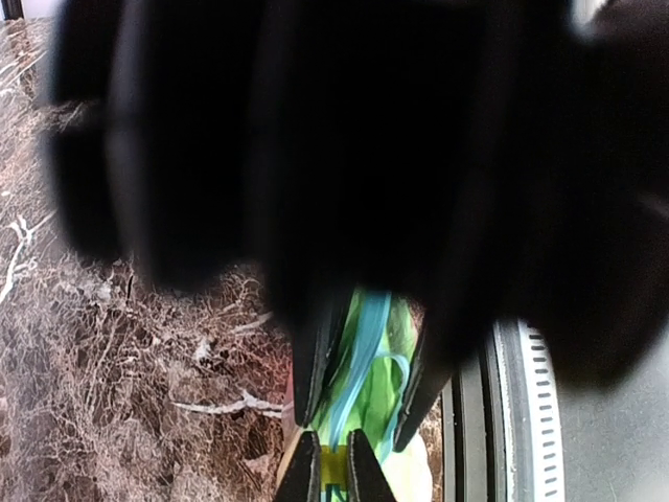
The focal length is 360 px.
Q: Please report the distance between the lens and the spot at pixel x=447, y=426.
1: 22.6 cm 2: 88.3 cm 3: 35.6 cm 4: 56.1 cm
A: 1: 22.6 cm
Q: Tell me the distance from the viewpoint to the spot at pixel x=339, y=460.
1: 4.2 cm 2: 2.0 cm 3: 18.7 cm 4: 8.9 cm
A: 4: 8.9 cm
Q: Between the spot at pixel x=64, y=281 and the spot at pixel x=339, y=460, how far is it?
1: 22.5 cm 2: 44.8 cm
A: 1: 22.5 cm
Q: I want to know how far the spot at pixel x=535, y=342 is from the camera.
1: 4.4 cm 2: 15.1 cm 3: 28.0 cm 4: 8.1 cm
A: 3: 28.0 cm
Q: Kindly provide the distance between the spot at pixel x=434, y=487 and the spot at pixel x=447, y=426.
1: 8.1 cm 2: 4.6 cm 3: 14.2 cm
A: 2: 4.6 cm
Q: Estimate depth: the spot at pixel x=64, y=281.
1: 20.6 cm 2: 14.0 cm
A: 1: 20.6 cm
